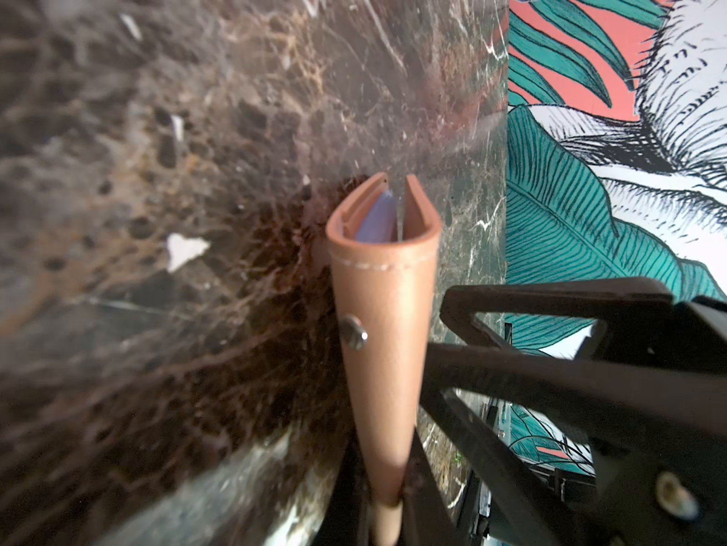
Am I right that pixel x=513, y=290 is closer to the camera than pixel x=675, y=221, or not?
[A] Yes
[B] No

A

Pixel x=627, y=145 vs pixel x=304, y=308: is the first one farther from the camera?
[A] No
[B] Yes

B

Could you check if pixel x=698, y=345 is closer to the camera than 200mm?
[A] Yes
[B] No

A

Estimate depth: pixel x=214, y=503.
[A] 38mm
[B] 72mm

B

